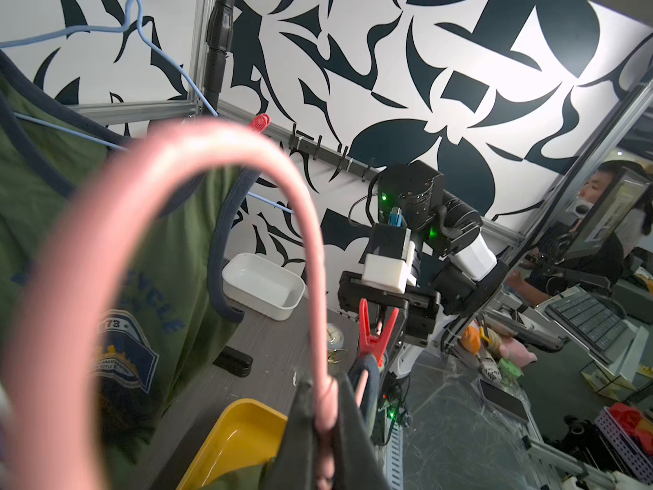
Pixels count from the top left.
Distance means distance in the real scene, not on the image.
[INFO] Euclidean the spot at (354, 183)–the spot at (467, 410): 70.2 cm.
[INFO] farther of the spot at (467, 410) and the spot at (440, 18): The spot at (467, 410).
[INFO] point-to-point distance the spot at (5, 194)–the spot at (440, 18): 81.0 cm.
